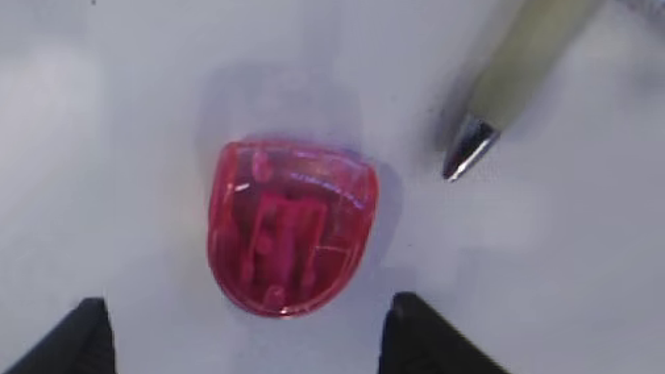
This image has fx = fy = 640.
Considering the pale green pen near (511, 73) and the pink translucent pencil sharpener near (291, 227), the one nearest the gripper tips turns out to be the pink translucent pencil sharpener.
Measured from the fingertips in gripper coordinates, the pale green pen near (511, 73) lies 2.3 inches right, 1.4 inches up and 1.4 inches forward.
